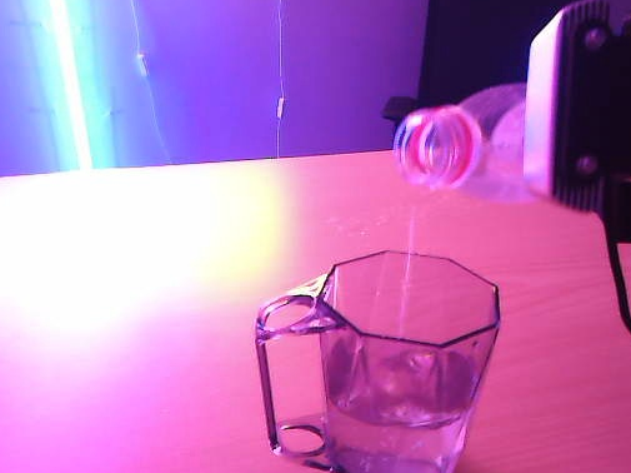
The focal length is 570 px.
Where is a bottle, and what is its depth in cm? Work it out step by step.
Pixel: (467, 145)
Opposite edges: (394, 150), (522, 141)
Size in pixels = sqrt((522 - 394)^2 + (150 - 141)^2) = 128 px
Physical size: about 5.4 cm
Distance from the camera = focal length * physical size / size in pixels = 570 * 5.4 / 128 = 24.0 cm
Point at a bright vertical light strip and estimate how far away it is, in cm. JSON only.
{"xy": [61, 29], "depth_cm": 155.5}
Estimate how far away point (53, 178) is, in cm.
63.6
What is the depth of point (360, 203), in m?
0.610
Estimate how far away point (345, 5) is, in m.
1.780
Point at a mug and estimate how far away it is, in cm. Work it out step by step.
Pixel: (406, 323)
Opposite edges: (333, 472), (399, 251)
Size in pixels = sqrt((399 - 333)^2 + (472 - 251)^2) = 231 px
Physical size: about 11.0 cm
Distance from the camera = focal length * physical size / size in pixels = 570 * 11.0 / 231 = 27.1 cm
